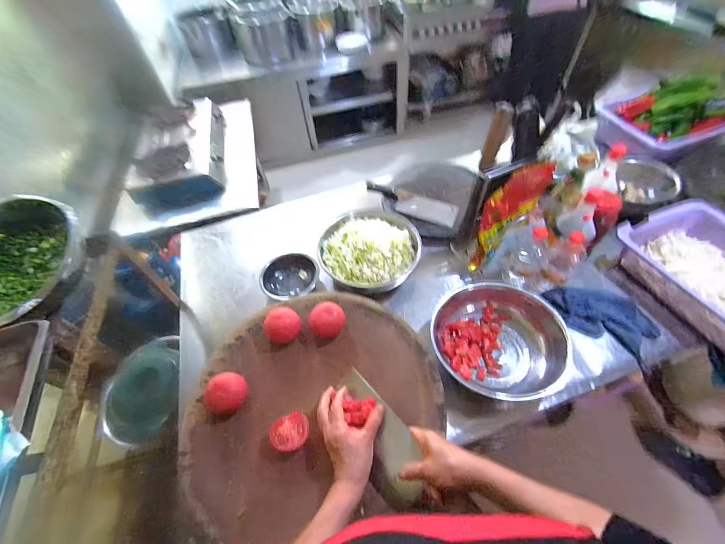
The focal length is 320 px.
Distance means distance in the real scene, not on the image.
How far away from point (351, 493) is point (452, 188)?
805 mm

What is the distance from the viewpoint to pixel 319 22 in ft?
6.76

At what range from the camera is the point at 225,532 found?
1.589ft

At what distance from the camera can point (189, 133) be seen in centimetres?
151.2

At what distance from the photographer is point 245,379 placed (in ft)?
2.04

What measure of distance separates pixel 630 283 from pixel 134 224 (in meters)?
1.62

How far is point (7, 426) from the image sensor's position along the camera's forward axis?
385 millimetres

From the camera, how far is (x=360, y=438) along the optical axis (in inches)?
19.57

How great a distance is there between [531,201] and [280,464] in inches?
31.05

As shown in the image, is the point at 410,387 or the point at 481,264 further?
the point at 481,264

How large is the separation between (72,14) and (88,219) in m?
1.08

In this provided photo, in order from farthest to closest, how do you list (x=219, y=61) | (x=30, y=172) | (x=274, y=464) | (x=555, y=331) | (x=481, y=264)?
(x=219, y=61), (x=30, y=172), (x=481, y=264), (x=555, y=331), (x=274, y=464)

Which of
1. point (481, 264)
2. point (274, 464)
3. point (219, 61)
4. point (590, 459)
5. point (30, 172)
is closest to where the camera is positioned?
point (274, 464)

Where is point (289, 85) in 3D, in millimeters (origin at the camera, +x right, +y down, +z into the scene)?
(-498, -1272, 2192)

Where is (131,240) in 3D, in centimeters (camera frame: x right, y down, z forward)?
(-76.6, -10.3, 106.2)

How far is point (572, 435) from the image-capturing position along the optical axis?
142.4cm

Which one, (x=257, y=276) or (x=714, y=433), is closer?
(x=257, y=276)

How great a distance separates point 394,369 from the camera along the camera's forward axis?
0.61 metres

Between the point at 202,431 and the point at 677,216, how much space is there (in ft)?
3.74

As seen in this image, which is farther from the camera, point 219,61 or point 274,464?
point 219,61

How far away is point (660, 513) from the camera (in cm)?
122.8

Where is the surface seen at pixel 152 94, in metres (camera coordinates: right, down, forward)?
(-1.282, -1.082, 1.953)

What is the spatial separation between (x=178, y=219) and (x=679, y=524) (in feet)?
7.36
